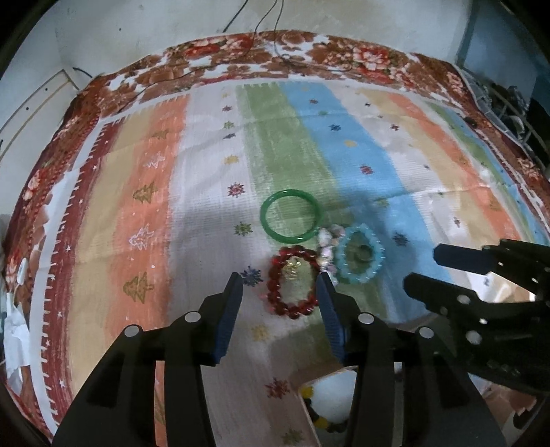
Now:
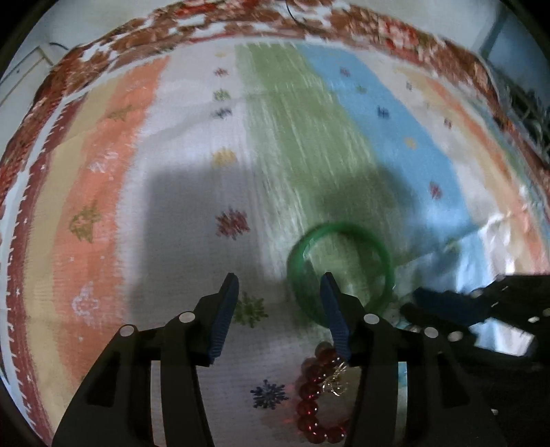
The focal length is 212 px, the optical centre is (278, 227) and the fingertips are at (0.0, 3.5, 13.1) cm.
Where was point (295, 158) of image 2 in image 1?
[271, 158]
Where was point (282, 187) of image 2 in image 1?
[263, 173]
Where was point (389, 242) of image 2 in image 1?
[325, 198]
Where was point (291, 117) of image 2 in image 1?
[270, 135]
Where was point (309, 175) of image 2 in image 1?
[279, 166]
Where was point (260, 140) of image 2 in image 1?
[252, 150]
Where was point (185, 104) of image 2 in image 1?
[206, 130]
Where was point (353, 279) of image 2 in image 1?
[302, 215]
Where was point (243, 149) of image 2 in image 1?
[242, 155]
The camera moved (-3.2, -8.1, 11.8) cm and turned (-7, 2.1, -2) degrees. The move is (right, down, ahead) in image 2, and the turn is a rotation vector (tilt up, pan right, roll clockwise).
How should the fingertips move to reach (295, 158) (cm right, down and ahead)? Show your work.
Same point in image 1: (271, 158)
Lens distortion: too large to triangulate
Depth ≈ 16.8 cm
Right of the camera = (x − centre x) × depth ÷ focal length = (295 − 278) × 16.8 ÷ 212 = 1.3 cm
Down from the camera = (y − centre y) × depth ÷ focal length = (158 − 227) × 16.8 ÷ 212 = -5.5 cm
From the fingertips = (right, down, depth) − fingertips = (1.3, -5.5, 16.8) − (0.0, 3.5, 13.1) = (1.3, -9.0, 3.7) cm
Would closing now pinch that exact spot? no
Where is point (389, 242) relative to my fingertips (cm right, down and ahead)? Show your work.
Same point in image 1: (325, 198)
Lens distortion: too large to triangulate
Depth ≈ 14.6 cm
Right of the camera ≈ 8.5 cm
Down from the camera ≈ 1.2 cm
From the fingertips = (right, down, depth) − fingertips = (8.5, 1.2, 14.6) − (0.0, 3.5, 13.1) = (8.5, -2.3, 1.5) cm
Would closing now pinch that exact spot? no
